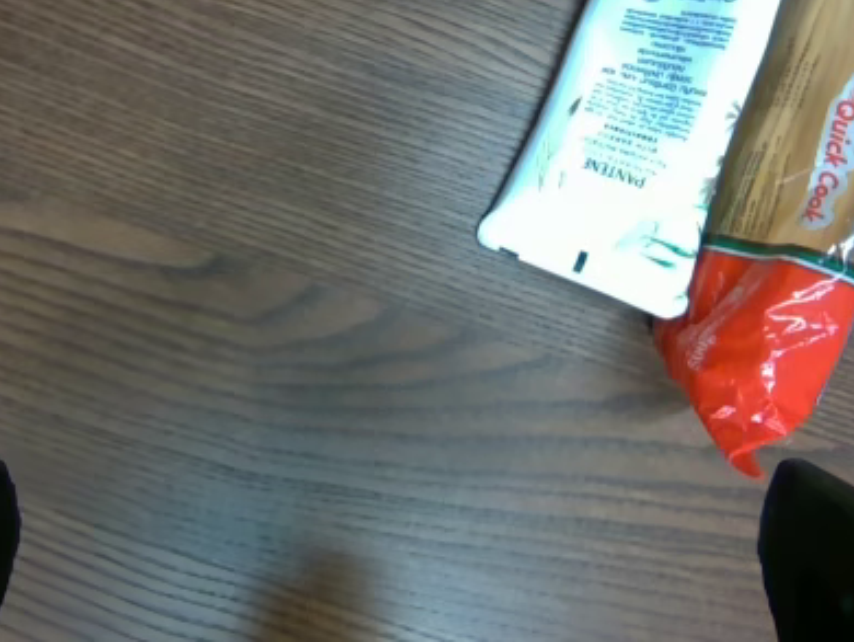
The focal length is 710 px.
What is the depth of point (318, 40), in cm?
27.0
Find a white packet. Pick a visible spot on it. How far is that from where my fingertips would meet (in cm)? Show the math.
Where the fingertips would meet: pixel (369, 501), depth: about 9.5 cm
White packet: pixel (596, 218), depth: about 24.7 cm
Ahead = object depth - fingertip depth = 24.7 - 9.5 = 15.2 cm
Right of the fingertips: about 7.7 cm
Down from the fingertips: about -4.5 cm
Straight-line distance = sqrt(ahead^2 + right^2 + down^2) = sqrt(15.2^2 + 7.7^2 + (-4.5)^2) = 17.6 cm
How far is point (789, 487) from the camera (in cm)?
8.6
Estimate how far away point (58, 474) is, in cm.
28.2
